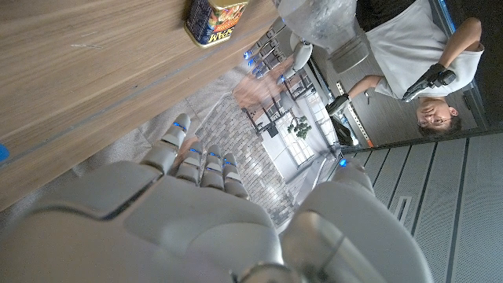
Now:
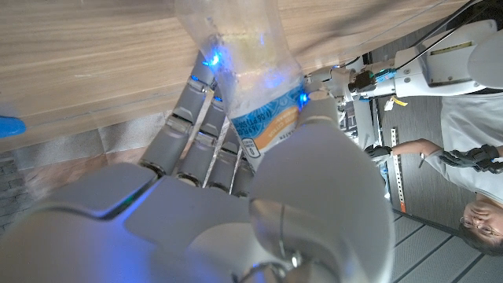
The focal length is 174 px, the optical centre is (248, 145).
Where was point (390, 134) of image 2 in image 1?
[337, 88]
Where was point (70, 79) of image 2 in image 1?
[65, 52]
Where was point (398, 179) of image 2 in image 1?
[358, 122]
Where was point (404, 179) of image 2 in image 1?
[361, 120]
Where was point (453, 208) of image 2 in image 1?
[402, 124]
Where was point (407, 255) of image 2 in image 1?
[388, 176]
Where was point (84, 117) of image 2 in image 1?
[63, 140]
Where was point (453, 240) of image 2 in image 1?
[413, 148]
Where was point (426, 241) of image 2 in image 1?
[396, 159]
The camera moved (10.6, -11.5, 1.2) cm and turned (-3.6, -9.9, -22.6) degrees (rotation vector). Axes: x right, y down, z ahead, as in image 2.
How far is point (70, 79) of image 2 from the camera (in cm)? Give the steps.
Match in image 1: (65, 52)
Lens distortion: small, but non-square pixels can throw off triangulation
Depth ≈ 23.1 cm
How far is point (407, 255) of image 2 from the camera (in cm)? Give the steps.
Match in image 1: (388, 176)
Lens distortion: small, but non-square pixels can throw off triangulation
Depth ≈ 151.5 cm
